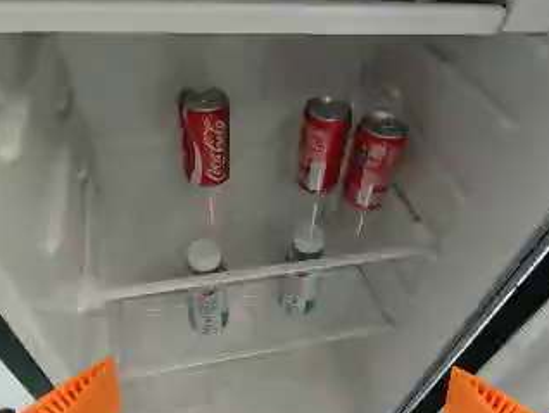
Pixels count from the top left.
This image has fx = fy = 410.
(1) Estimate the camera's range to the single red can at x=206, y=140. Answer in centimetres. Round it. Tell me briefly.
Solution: From the viewpoint of this photo, the single red can at x=206, y=140 is 50 centimeters away.
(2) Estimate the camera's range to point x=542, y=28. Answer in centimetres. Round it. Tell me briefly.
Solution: From the viewpoint of this photo, point x=542, y=28 is 33 centimeters away.
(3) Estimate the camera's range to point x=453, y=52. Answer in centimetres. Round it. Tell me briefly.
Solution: From the viewpoint of this photo, point x=453, y=52 is 44 centimeters away.
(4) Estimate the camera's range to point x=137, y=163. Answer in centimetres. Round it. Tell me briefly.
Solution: From the viewpoint of this photo, point x=137, y=163 is 61 centimeters away.
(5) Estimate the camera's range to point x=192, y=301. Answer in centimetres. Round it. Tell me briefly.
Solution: From the viewpoint of this photo, point x=192, y=301 is 53 centimeters away.
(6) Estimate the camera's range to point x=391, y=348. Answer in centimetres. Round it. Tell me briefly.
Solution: From the viewpoint of this photo, point x=391, y=348 is 60 centimeters away.
